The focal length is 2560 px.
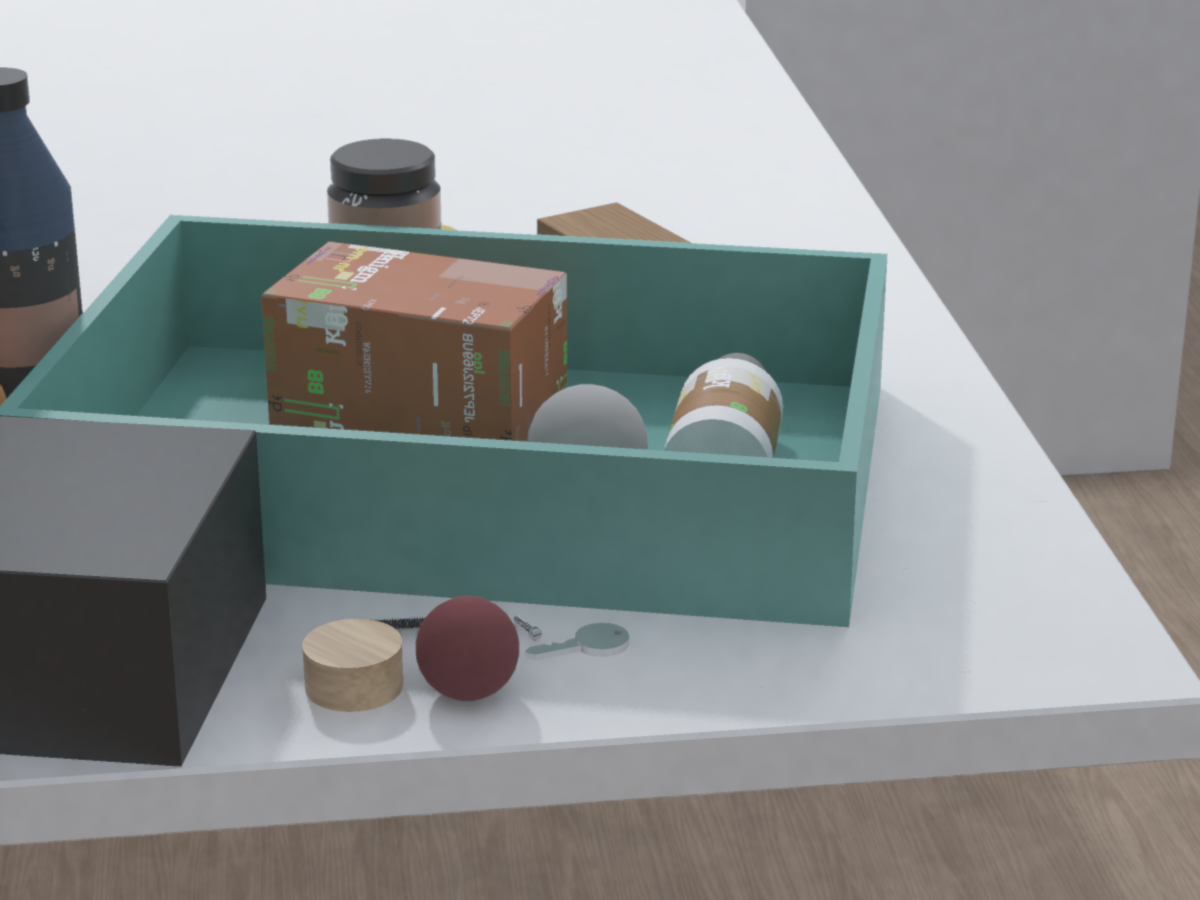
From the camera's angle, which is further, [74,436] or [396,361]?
[396,361]

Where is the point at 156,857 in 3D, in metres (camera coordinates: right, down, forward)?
(-0.370, 0.340, 2.142)

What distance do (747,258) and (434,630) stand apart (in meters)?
0.358

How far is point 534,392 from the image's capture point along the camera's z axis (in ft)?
4.155

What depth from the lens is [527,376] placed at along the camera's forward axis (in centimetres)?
125.3

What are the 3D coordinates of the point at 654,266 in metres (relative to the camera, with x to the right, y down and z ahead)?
(0.028, -0.095, 1.325)

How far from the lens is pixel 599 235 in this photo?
1394mm

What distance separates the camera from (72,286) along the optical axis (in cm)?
123.8

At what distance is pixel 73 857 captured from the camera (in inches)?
84.32

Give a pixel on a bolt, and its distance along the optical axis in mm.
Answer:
(531,630), 1098 mm

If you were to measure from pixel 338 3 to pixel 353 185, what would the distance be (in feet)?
2.286

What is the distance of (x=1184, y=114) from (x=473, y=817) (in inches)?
41.91

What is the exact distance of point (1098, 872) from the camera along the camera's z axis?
2.123 meters

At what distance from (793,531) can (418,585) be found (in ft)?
0.556

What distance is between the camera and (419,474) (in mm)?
1111

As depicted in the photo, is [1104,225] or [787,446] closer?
[787,446]

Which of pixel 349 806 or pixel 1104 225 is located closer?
pixel 349 806

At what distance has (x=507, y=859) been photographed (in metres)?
2.140

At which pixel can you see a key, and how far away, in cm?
(586, 642), 109.2 cm
